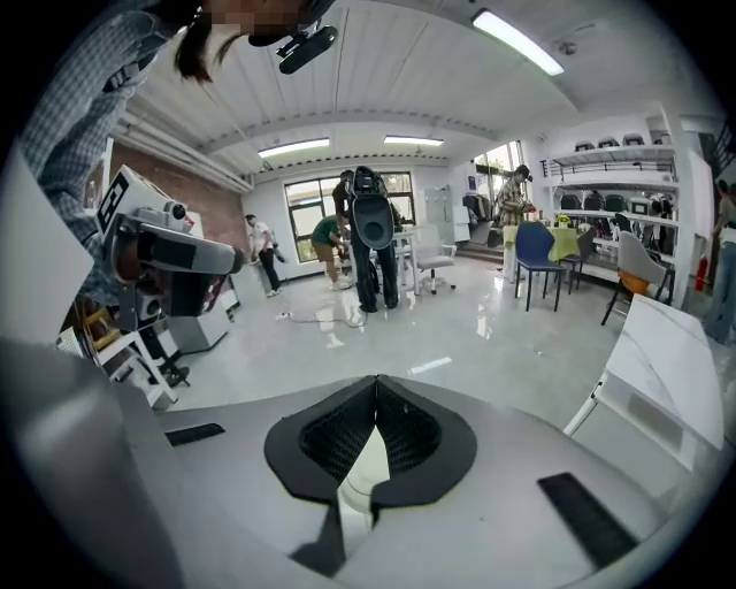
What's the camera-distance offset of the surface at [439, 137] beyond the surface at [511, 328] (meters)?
The depth offset of the surface at [439, 137] relative to the surface at [511, 328] is 1.7 metres.
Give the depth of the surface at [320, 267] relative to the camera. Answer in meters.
The camera is separated from the surface at [320, 267] by 4.6 metres.
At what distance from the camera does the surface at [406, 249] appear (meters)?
From where the picture was taken, the surface at [406, 249] is about 2.0 metres away.
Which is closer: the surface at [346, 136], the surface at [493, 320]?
Of the two, the surface at [346, 136] and the surface at [493, 320], the one nearest the camera is the surface at [493, 320].
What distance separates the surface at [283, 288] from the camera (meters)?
The surface at [283, 288] has a depth from the camera of 3.4 metres.
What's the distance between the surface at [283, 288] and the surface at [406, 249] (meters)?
Between the surface at [283, 288] and the surface at [406, 249], the distance is 2.7 metres.
